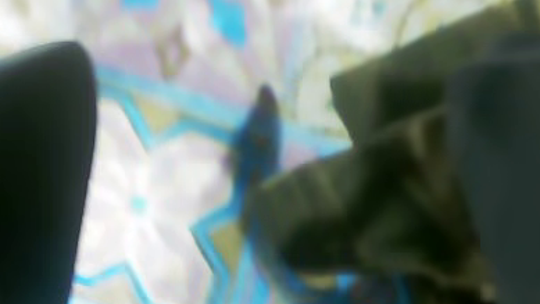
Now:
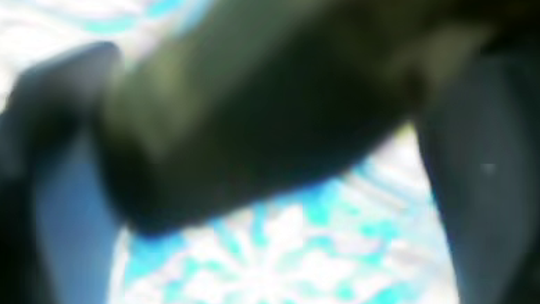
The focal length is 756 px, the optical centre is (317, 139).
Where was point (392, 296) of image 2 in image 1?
out of view
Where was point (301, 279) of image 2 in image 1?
out of view
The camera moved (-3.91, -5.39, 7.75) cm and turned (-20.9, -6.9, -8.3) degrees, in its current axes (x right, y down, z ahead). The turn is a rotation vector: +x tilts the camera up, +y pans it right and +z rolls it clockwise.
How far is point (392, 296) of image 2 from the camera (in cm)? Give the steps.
Match in image 1: out of view, so can't triangulate
Depth ≈ 22.0 cm
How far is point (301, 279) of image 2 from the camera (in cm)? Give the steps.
Match in image 1: out of view, so can't triangulate
Depth ≈ 22.8 cm
